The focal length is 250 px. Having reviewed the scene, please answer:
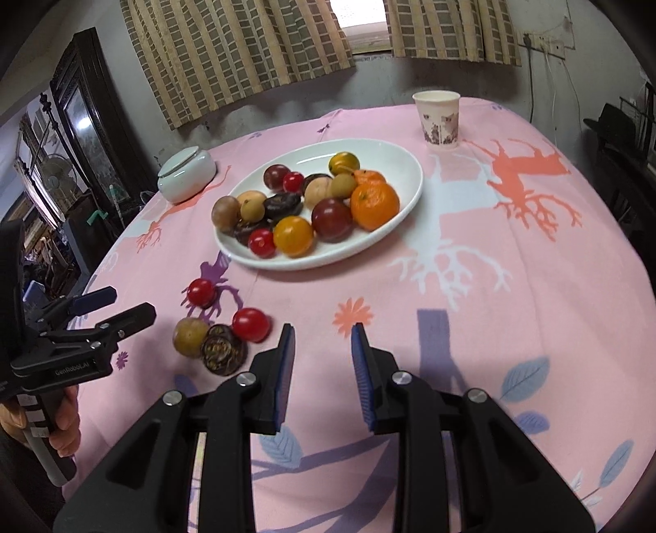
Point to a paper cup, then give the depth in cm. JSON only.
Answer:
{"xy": [438, 117], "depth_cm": 28.0}

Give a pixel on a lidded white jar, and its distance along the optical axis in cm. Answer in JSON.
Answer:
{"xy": [187, 174], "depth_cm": 42.8}

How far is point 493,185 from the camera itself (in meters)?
0.232

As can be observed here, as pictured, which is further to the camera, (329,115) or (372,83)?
(372,83)

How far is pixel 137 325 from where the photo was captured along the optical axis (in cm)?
13.9

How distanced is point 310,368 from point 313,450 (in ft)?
0.205

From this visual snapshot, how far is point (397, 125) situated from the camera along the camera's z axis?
40.0cm

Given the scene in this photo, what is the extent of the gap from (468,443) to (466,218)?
223mm

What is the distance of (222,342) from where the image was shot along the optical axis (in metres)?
0.189

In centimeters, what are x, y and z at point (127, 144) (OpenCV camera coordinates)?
(-114.4, -71.2, 98.9)

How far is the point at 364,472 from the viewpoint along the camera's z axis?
118 mm

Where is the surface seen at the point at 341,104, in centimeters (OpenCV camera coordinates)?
(6.7, -66.7, 87.5)

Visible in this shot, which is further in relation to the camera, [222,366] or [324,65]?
[324,65]

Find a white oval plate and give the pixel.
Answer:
(406, 197)

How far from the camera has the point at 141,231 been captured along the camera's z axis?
44.2cm

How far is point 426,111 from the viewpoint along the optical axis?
11.16 inches

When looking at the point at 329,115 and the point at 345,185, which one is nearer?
the point at 345,185

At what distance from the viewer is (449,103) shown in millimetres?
257

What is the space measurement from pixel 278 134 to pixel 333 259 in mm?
467

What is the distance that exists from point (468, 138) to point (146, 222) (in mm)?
665
